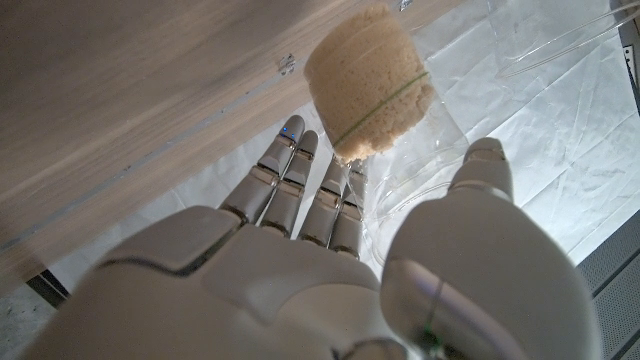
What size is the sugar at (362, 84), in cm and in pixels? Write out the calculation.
Real span ≈ 5.4 cm
Opposite edges: (316, 106), (419, 59)
Span in pixels = √((419 - 316)² + (106 - 59)²) = 113 px
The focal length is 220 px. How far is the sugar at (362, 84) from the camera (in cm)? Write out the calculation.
Depth = focal length · real span / span in pixels = 220 · 5.4 / 113 = 10.5 cm
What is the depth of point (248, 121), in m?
0.35
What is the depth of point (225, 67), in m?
0.17
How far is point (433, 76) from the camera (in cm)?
57.2
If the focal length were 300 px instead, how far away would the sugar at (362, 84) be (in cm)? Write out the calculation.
Depth = focal length · real span / span in pixels = 300 · 5.4 / 113 = 14.3 cm
